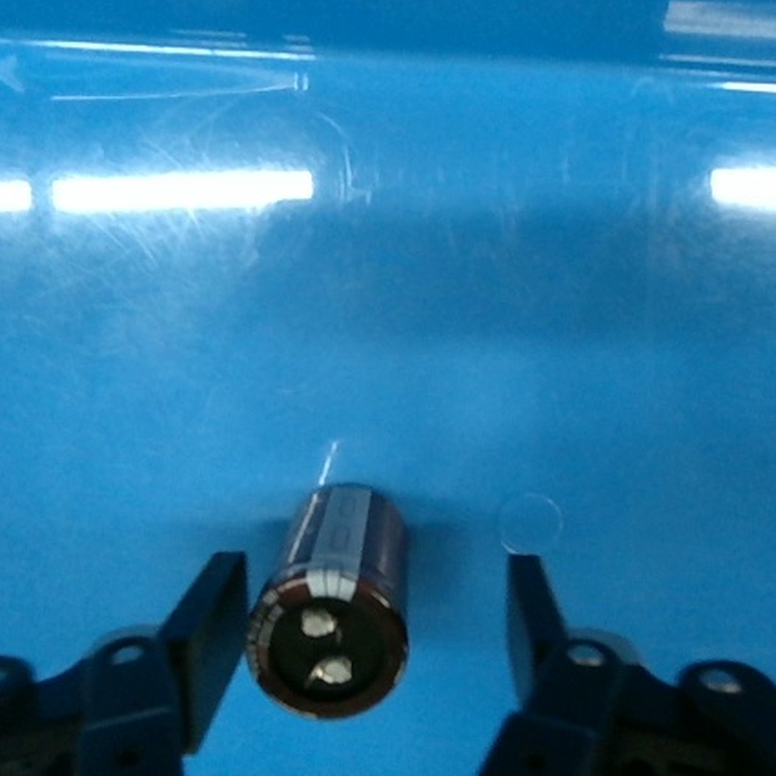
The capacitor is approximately 1.1 in in width.
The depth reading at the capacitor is 5.0 in.
